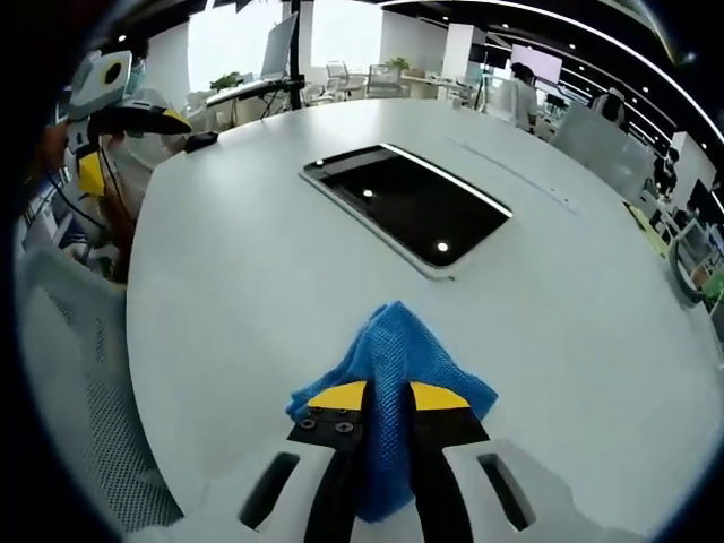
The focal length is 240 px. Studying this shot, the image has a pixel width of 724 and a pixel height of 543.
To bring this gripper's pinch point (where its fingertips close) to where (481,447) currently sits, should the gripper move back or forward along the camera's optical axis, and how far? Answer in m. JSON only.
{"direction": "back", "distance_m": 0.072}

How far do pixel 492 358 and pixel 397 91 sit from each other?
3.75 metres

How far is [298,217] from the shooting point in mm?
228

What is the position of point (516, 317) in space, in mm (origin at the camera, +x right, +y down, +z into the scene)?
(115, 34, 167)

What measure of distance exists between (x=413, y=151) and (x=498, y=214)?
0.640ft

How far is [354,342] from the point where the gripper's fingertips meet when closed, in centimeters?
2.9

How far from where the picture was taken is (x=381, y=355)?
0.12 meters

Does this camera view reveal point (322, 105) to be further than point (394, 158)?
Yes

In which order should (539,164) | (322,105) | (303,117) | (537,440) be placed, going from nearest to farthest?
1. (537,440)
2. (539,164)
3. (303,117)
4. (322,105)

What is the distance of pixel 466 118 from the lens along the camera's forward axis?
63.8 cm

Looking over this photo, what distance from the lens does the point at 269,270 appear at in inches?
7.23

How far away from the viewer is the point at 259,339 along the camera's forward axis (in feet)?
0.48

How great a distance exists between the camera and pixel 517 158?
419 mm

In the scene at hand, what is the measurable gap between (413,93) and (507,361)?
14.635 ft

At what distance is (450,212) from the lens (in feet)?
0.78

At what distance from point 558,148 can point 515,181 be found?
752 mm

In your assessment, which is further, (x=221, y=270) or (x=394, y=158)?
(x=394, y=158)

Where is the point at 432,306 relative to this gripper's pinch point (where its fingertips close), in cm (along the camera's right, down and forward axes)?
(3.2, -3.3, 4.4)

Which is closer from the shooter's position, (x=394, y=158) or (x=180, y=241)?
(x=180, y=241)

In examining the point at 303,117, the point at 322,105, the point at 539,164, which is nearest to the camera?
the point at 539,164

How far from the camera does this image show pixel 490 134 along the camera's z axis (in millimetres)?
530

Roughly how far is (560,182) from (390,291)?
19.66 inches

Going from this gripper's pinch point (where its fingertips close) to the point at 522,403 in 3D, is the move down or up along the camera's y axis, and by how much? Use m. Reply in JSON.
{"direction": "down", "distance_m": 0.032}

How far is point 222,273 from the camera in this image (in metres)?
0.18

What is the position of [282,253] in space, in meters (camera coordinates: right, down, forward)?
(-0.079, -0.019, 0.196)

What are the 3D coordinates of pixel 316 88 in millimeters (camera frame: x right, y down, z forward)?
(-1044, -3371, 3237)

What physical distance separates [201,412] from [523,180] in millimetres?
518
